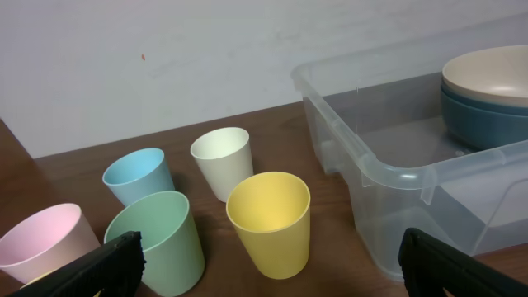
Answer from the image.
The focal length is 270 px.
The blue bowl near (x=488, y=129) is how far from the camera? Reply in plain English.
Approximately 307 millimeters.
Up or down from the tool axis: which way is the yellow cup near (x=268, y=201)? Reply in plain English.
The gripper should go down.
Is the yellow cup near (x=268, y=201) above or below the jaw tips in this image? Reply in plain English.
The yellow cup near (x=268, y=201) appears above the jaw tips in the image.
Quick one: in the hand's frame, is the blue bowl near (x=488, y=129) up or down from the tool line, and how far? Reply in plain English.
The gripper should go 42 millimeters down.
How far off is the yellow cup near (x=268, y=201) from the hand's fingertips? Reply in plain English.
Close to 188 millimeters.
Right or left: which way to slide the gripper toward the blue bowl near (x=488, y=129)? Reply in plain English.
Pretty sure it's right.
